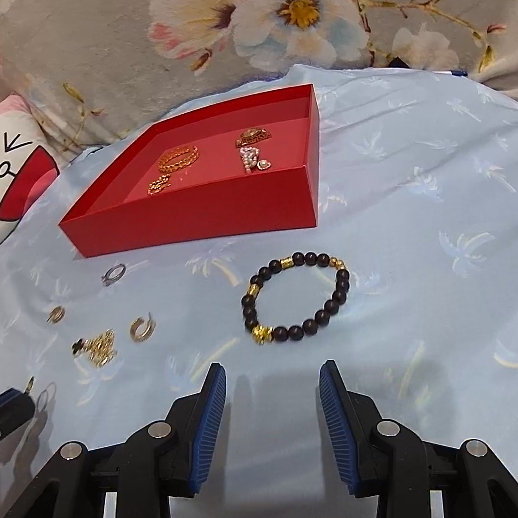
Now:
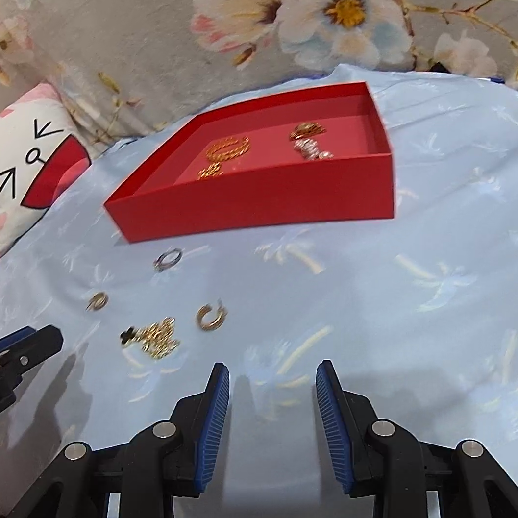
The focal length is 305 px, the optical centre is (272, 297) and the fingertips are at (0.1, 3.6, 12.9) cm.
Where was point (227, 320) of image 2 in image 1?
[155, 331]
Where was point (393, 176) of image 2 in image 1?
[315, 186]
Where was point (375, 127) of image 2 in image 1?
[310, 134]
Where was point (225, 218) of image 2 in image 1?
[162, 234]
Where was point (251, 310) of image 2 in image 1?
[177, 322]
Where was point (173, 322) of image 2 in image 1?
[113, 333]
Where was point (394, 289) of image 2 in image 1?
[303, 299]
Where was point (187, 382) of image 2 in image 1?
[120, 388]
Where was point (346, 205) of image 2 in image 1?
[272, 216]
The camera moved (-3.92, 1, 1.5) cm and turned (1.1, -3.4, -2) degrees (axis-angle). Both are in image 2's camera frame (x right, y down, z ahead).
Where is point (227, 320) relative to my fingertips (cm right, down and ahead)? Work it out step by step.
In image 1: (155, 331)
Lens distortion: too large to triangulate
Estimated depth ≈ 17.4 cm
Right of the camera = (x - centre x) · depth / focal length = (227 - 272) · 17.4 / 305 = -2.6 cm
Down from the camera = (y - centre y) · depth / focal length = (320 - 297) · 17.4 / 305 = 1.3 cm
From the fingertips = (right, down, depth) - fingertips = (-2.6, 1.3, 17.4) - (0.1, 3.6, 12.9) = (-2.7, -2.3, 4.5) cm
Would the fingertips close on that exact spot? no
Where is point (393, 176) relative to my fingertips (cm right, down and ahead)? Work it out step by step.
In image 1: (315, 186)
Lens distortion: too large to triangulate
Estimated depth ≈ 17.0 cm
Right of the camera ≈ 7.6 cm
Down from the camera ≈ -7.6 cm
From the fingertips = (right, down, depth) - fingertips = (7.6, -7.6, 17.0) - (0.1, 3.6, 12.9) = (7.5, -11.2, 4.1) cm
Would the fingertips close on that exact spot? no
